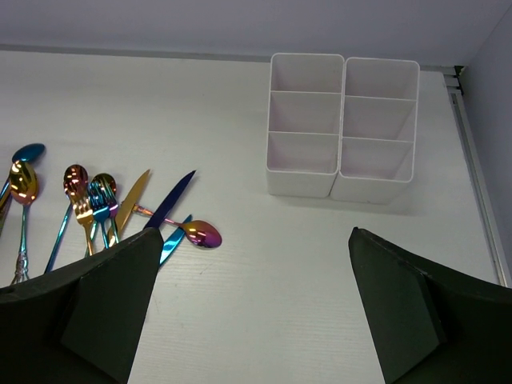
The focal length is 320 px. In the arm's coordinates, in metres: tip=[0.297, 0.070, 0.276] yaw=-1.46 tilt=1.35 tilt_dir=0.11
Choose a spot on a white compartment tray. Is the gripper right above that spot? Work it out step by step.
White compartment tray: pixel (301, 180)
Going straight down, the gripper lands at: (259, 312)
Offset right in the picture ≈ 0.057 m
Offset up in the picture ≈ 0.161 m
Picture right, in the arm's axes = (cos(yaw), sin(yaw)) = (cos(-1.46), sin(-1.46)) = (0.111, -0.994)
Picture up, in the arm's axes = (-sin(yaw), cos(yaw)) = (0.994, 0.111)
Move = offset right × picture right + offset up × picture up = 0.057 × (0.111, -0.994) + 0.161 × (0.994, 0.111) = (0.166, -0.039) m
New position = tip + move = (0.297, 0.070) + (0.166, -0.039) = (0.463, 0.031) m
Distance to move = √(0.166² + (-0.039)²) = 0.171 m
Lined up (within 0.02 m)? 0.171 ≥ 0.02, so no
